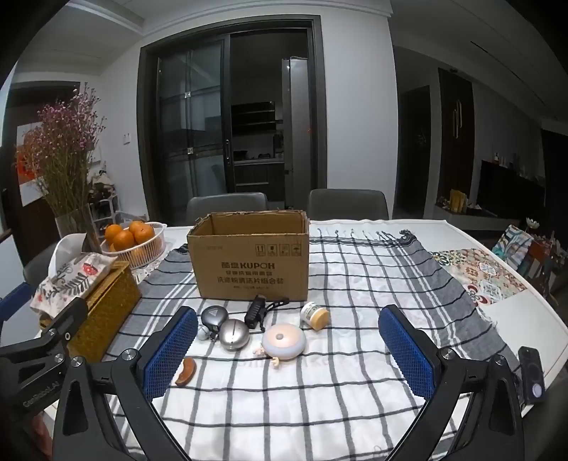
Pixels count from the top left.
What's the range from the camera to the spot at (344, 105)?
Approx. 133.7 centimeters
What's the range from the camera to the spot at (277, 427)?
Approx. 20.5 centimeters
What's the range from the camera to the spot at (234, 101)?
Approx. 301.6 centimeters
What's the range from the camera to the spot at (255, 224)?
Approx. 51.0 centimeters
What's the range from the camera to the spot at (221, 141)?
Approx. 155.3 centimeters
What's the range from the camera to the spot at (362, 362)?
Approx. 29.3 centimeters
